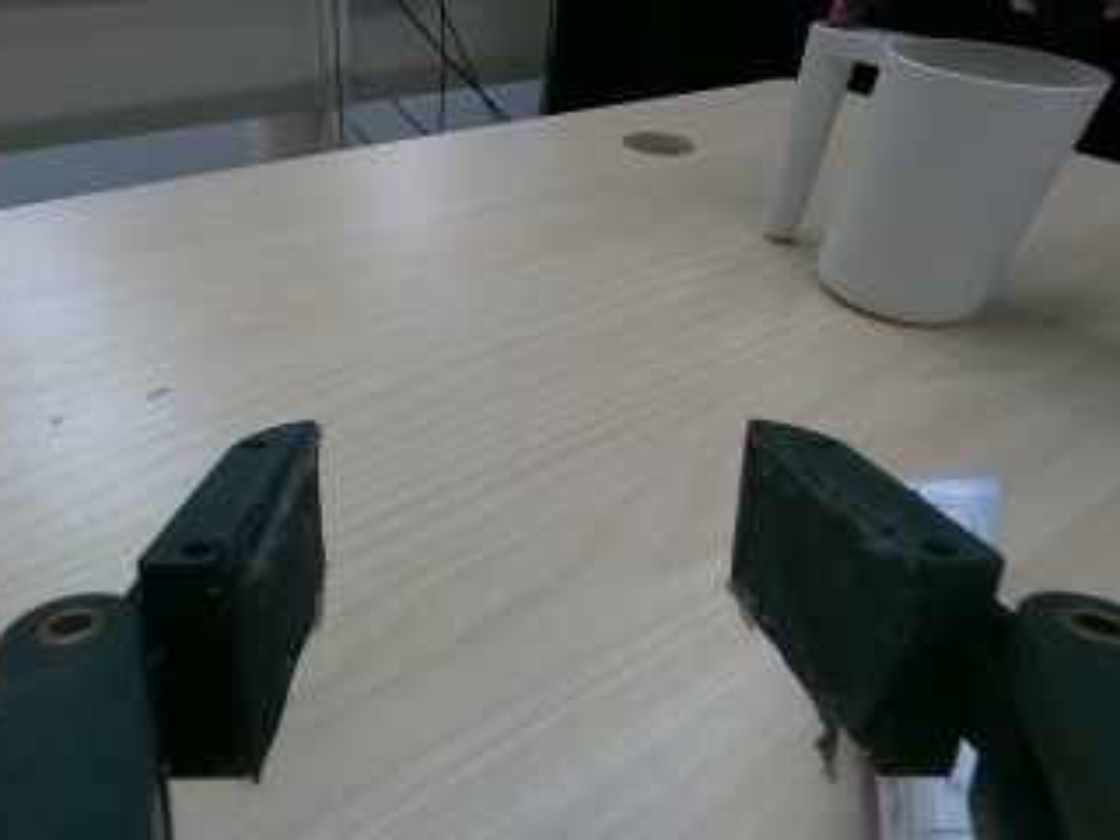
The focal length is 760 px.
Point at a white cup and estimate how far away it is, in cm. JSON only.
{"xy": [981, 106], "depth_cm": 26.2}
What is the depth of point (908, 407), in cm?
27.0
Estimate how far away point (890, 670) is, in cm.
7.2
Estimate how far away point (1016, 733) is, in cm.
6.3
